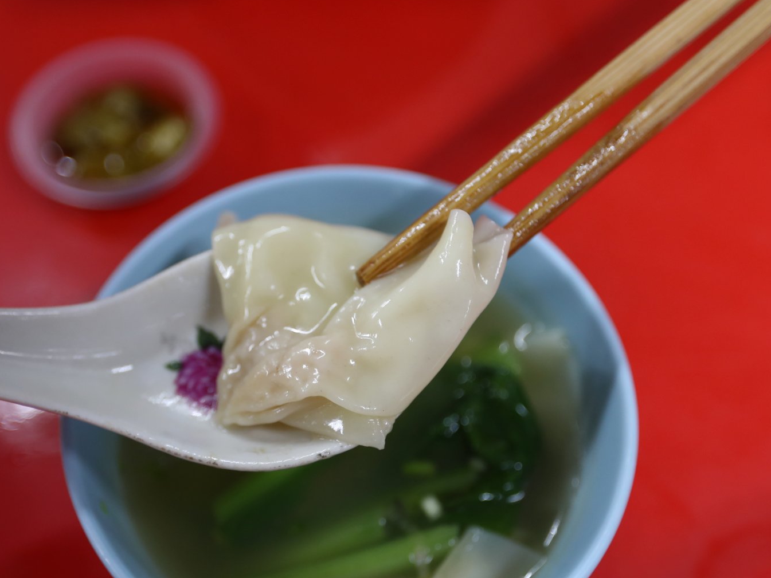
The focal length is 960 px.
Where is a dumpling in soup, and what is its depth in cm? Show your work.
Location: (341, 321)
Edge pixels: (224, 354), (500, 276)
Apparent size = √((500 - 224)² + (354 - 276)²) = 287 px
Actual size ≈ 5.8 cm
Depth = focal length × actual size / apparent size = 960 × 5.8 / 287 = 19.4 cm
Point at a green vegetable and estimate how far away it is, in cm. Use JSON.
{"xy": [341, 569], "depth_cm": 22.4}
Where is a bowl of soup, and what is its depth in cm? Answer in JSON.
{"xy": [392, 508], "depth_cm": 23.4}
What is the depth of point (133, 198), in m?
0.291
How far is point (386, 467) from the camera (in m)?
0.241
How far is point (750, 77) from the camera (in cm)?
29.3
